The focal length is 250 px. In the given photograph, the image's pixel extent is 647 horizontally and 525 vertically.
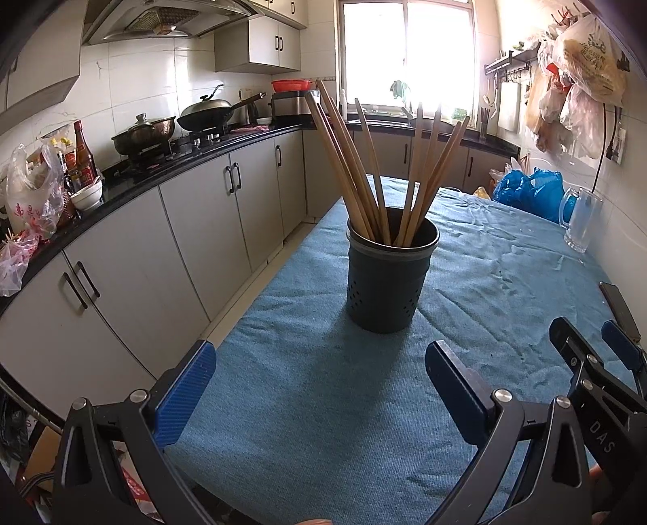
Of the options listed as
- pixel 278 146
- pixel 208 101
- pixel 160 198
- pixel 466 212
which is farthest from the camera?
pixel 278 146

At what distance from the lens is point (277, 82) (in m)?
1.50

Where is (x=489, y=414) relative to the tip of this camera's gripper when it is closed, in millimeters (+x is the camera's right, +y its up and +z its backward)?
(53, -11, 76)

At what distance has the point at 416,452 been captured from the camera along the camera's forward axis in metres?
0.14

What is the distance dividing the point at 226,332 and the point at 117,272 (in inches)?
24.41

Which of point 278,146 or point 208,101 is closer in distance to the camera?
point 208,101

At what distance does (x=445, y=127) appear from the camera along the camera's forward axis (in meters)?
1.30

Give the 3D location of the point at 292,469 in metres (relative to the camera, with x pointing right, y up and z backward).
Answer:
(-0.021, -0.141, -0.134)

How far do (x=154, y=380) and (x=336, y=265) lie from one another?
0.91 metres

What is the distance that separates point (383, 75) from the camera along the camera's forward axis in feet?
5.05

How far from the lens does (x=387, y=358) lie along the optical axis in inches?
8.29

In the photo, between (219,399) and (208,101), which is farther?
(208,101)

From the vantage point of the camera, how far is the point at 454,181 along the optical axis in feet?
4.31

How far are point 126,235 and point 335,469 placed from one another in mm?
785

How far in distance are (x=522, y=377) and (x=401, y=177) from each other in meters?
1.48

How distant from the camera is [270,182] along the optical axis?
131.1 cm

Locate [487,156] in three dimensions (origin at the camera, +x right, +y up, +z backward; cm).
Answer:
(100.3, 68.8, -113.4)

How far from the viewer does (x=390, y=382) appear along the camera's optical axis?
0.627 ft

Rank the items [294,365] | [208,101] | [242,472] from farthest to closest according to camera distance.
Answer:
1. [208,101]
2. [294,365]
3. [242,472]

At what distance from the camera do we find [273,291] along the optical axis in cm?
28.1

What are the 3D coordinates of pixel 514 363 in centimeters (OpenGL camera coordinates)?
(20.2, -9.8, -18.8)

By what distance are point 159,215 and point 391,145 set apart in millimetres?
1313

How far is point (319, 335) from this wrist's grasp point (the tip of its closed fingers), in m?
0.10

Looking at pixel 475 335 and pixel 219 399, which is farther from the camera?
pixel 475 335

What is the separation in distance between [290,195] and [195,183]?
0.83 m

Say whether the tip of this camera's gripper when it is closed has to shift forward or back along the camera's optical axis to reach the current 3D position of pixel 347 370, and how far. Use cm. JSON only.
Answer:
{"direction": "forward", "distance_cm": 7.1}

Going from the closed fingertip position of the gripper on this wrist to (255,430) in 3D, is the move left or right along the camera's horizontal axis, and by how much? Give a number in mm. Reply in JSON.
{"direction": "left", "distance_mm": 50}
